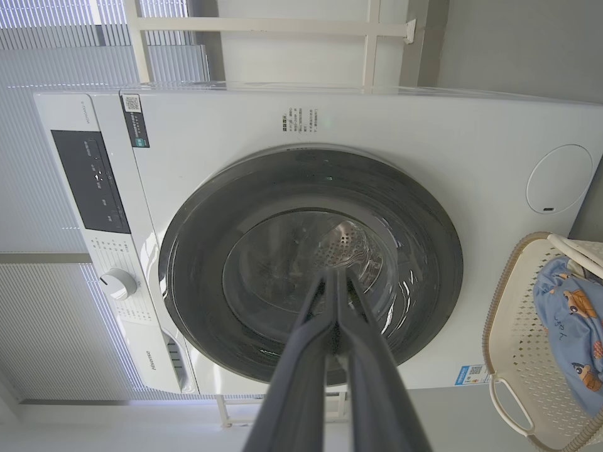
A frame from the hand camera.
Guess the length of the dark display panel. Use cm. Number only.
14.8
